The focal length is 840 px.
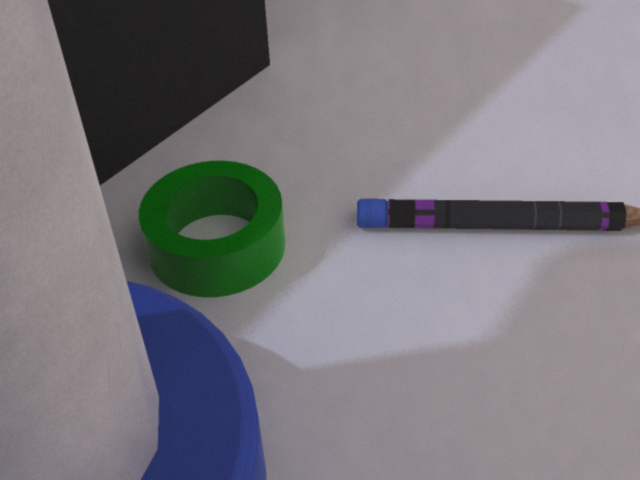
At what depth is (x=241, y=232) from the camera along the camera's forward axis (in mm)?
274

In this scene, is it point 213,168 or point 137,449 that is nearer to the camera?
point 137,449

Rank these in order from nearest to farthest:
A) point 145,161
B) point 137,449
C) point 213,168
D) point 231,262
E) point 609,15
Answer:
point 137,449 → point 231,262 → point 213,168 → point 145,161 → point 609,15

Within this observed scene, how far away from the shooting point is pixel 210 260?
26.8 cm

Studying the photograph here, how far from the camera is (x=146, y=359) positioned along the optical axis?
0.645 ft

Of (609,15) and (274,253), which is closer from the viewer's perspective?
(274,253)

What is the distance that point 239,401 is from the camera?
209 mm

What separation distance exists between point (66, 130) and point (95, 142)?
0.584 ft

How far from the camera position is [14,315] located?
0.450ft

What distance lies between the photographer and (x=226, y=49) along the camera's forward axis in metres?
0.349

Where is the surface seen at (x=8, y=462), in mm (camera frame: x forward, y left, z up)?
(156, 57, -41)

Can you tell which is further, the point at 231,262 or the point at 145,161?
the point at 145,161

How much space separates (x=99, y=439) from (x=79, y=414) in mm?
11

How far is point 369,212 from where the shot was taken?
0.294 metres

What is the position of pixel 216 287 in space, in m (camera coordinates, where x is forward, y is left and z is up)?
(0.277, 0.034, -0.016)

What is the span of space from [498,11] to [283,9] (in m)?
0.104

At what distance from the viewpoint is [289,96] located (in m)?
0.360

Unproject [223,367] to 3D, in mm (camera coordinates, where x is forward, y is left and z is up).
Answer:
(216, 25, -33)

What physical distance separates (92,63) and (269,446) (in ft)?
0.481

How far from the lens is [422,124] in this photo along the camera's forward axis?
34.3cm

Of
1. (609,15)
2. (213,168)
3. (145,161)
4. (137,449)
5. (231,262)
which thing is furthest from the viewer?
(609,15)

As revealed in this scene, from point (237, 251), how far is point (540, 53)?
18.8cm

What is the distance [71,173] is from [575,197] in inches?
8.55
